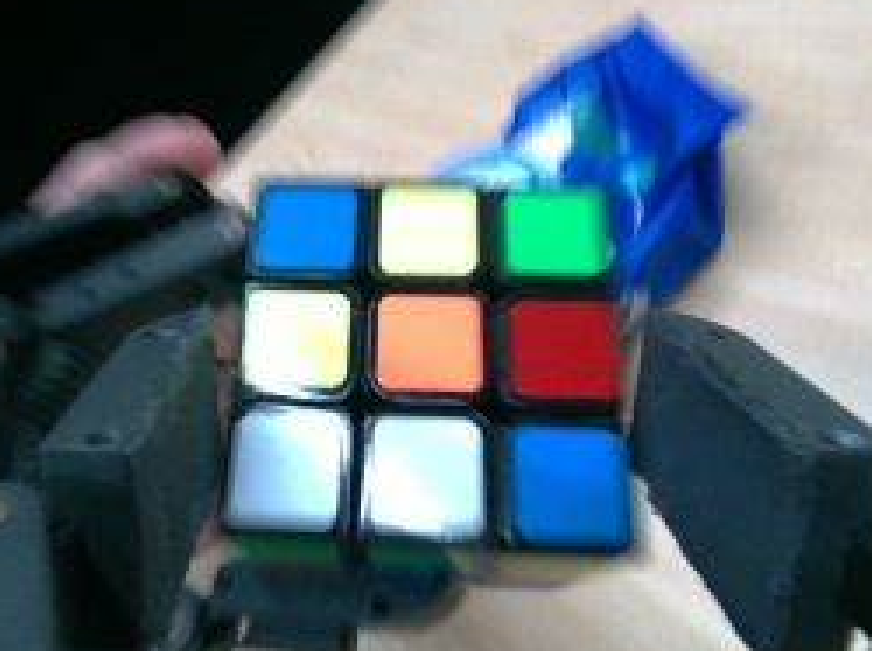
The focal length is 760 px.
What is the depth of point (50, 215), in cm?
16.7
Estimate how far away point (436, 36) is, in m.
0.456
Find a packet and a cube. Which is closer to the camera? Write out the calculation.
Packet: pixel (639, 162), depth: about 28.4 cm
Cube: pixel (432, 365), depth: about 11.3 cm
Compare the depths: 11.3 < 28.4
Closer to the camera: cube
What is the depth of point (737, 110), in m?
0.234
